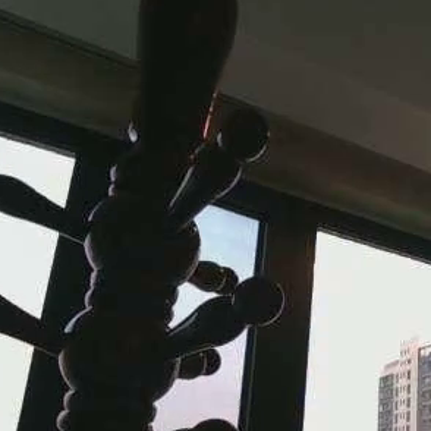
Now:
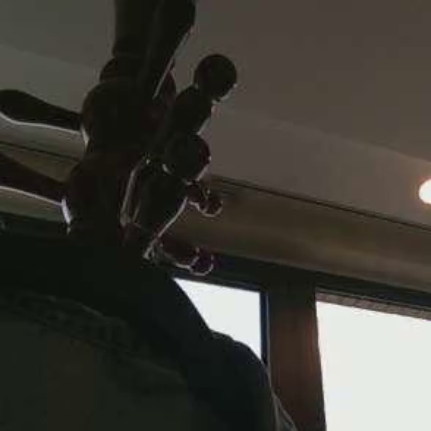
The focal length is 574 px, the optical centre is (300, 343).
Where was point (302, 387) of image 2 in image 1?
[288, 336]
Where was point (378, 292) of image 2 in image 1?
[382, 236]
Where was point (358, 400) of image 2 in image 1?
[342, 353]
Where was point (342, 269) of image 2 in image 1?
[348, 207]
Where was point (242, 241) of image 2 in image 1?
[246, 166]
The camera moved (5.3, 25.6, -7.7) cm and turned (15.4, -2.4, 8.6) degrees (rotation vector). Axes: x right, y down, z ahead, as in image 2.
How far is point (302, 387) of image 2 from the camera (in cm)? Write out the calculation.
Same point in image 1: (288, 336)
Lens distortion: small
Without the rotation = (288, 336) rotated by (-15.4, 2.4, -8.6) degrees = (323, 493)
Parallax in y = 493 − 387 = 106 px
Pixels from centre = 493 − 343 = 150 px
Depth = (focal length × move down − pixels from centre × move ahead) ÷ parallax = (574 × 25.6 − 150 × (-7.7)) ÷ 106 = (14694.4 − (-1155)) ÷ 106 = 15849.4 ÷ 106 = 149.5 cm
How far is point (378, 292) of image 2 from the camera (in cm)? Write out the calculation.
Same point in image 1: (382, 236)
Lens distortion: small
Without the rotation = (382, 236) rotated by (-15.4, 2.4, -8.6) degrees = (400, 378)
Parallax in y = 378 − 292 = 86 px
Pixels from centre = 378 − 343 = 35 px
Depth = (focal length × move down − pixels from centre × move ahead) ÷ parallax = (574 × 25.6 − 35 × (-7.7)) ÷ 86 = (14694.4 − (-269.5)) ÷ 86 = 14963.9 ÷ 86 = 174.0 cm
